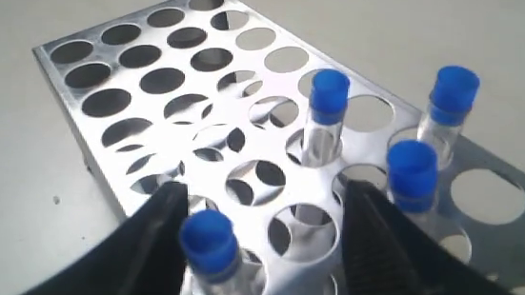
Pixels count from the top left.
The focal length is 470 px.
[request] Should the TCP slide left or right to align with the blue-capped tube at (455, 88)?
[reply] Right.
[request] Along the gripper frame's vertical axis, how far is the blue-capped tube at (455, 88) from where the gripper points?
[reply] 2.4 centimetres up.
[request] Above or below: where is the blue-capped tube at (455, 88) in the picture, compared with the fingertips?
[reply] Above.
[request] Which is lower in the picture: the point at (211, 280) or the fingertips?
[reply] The point at (211, 280).
